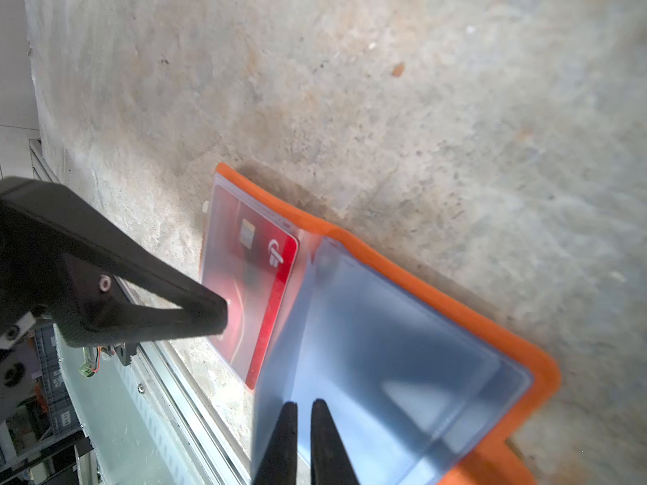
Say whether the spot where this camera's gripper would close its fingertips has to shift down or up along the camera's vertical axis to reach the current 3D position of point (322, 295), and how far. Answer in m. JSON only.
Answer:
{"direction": "up", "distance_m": 0.037}

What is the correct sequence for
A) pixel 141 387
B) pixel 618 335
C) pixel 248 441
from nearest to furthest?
pixel 618 335
pixel 248 441
pixel 141 387

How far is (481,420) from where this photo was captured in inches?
3.28

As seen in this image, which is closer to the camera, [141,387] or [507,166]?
[507,166]

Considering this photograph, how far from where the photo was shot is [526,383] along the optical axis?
78 millimetres

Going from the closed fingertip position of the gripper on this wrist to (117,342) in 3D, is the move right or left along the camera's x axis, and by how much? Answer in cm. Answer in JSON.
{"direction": "left", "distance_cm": 7.7}

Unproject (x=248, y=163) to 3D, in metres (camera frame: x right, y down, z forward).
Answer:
(-0.037, -0.035, 0.132)

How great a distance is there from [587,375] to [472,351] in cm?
2.5

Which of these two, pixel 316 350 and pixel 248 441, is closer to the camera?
pixel 316 350

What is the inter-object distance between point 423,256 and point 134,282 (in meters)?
0.099

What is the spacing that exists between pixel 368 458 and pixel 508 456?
4.9cm

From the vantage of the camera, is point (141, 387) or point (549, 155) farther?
point (141, 387)

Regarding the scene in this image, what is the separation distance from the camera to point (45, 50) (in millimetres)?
295

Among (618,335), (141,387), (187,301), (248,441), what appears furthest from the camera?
(141,387)

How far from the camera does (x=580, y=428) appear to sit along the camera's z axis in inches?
2.93

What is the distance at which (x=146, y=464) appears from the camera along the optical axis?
0.957 feet

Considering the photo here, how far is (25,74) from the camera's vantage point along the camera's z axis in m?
0.375

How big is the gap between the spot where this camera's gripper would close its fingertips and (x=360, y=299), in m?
0.044

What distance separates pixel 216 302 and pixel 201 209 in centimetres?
8.2

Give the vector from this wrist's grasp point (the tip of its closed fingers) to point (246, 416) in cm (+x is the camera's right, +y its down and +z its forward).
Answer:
(-4.0, 4.8, 7.4)

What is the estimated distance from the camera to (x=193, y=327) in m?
0.102

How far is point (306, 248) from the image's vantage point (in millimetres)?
110

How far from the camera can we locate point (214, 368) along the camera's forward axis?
0.179 m

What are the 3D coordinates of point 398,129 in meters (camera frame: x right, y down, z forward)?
(0.023, -0.033, 0.091)

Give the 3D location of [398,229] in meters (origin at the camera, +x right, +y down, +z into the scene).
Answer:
(0.025, -0.003, 0.095)

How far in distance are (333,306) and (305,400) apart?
0.154 ft

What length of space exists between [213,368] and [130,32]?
0.722 ft
